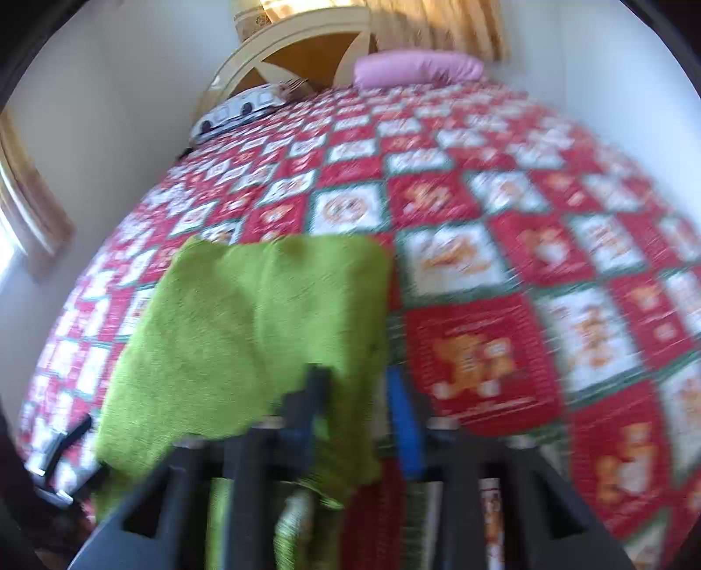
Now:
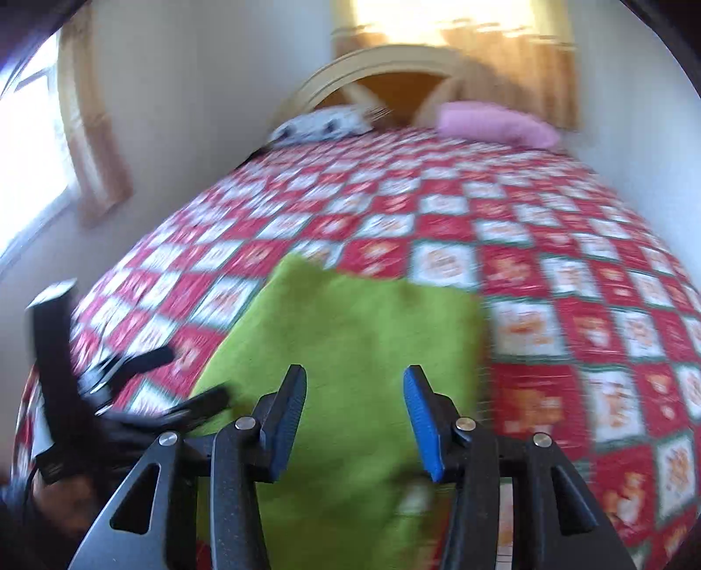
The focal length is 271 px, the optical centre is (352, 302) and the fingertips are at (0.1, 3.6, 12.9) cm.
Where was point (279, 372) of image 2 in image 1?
[162, 371]
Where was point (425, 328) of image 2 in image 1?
[308, 286]
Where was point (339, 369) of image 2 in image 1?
[210, 357]
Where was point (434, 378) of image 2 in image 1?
[317, 347]
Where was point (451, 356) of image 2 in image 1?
[336, 314]
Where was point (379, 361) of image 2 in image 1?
[256, 336]
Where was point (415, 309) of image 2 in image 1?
[298, 266]
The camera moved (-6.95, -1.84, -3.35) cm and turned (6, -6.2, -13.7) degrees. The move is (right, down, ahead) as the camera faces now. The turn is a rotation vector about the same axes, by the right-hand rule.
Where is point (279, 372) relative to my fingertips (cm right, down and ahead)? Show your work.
In image 1: (162, 371)
Lens distortion: too large to triangulate
Estimated depth: about 19.4 cm
Right of the camera: about -5.5 cm
Down from the camera: about 5.3 cm
Offset = (right, down, depth) - fingertips = (-5.5, 5.3, 19.4) - (0.1, 3.6, 12.9) = (-5.6, 1.7, 6.5) cm
Is that point where the fingertips would close? no
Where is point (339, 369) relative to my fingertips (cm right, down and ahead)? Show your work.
In image 1: (210, 357)
Lens distortion: too large to triangulate
Estimated depth: about 19.3 cm
Right of the camera = (x - centre x) * depth / focal length = (339 - 352) * 19.3 / 271 = -0.9 cm
Down from the camera = (y - centre y) * depth / focal length = (369 - 302) * 19.3 / 271 = 4.8 cm
Offset = (right, down, depth) - fingertips = (-0.9, 4.8, 19.3) - (0.1, 3.6, 12.9) = (-1.0, 1.2, 6.4) cm
Is that point where the fingertips would close? no
